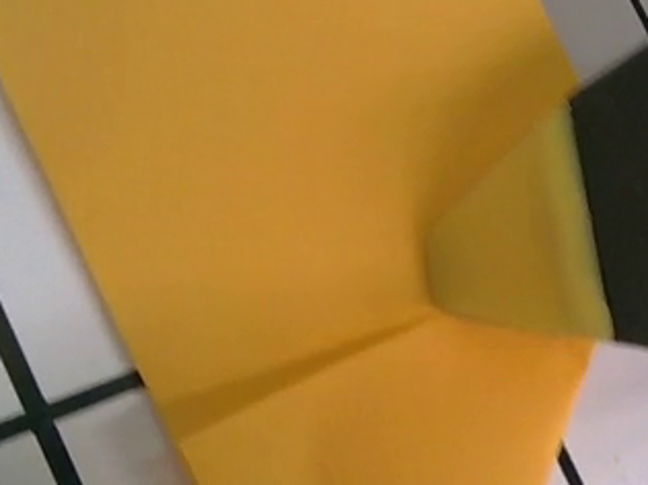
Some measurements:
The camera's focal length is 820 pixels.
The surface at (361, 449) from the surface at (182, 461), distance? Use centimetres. 4 centimetres
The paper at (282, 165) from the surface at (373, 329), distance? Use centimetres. 4 centimetres
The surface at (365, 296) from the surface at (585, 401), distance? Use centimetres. 6 centimetres
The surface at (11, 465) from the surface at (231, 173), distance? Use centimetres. 7 centimetres
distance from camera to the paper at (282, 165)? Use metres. 0.19 metres
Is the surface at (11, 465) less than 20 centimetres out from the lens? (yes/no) yes
